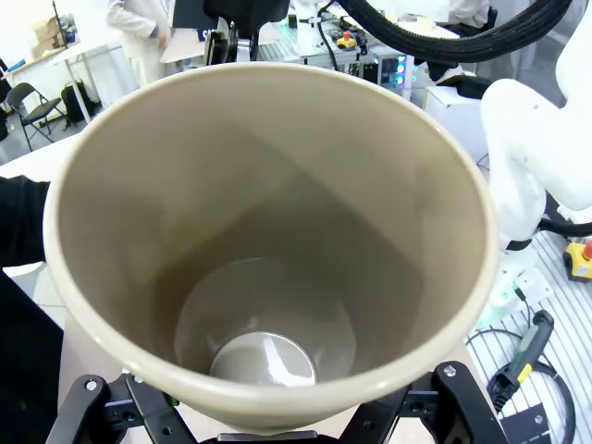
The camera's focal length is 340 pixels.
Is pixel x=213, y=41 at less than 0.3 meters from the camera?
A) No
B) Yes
B) Yes
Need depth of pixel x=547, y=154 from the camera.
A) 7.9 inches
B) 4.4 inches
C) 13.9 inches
C) 13.9 inches
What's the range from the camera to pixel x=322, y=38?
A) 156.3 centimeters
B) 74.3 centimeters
A) 156.3 centimeters
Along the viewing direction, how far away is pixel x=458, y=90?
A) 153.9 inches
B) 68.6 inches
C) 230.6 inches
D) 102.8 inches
B) 68.6 inches
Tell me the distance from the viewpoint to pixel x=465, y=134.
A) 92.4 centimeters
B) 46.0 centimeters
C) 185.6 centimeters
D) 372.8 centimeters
C) 185.6 centimeters
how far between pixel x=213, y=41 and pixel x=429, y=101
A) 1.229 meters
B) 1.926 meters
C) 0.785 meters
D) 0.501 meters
B) 1.926 meters
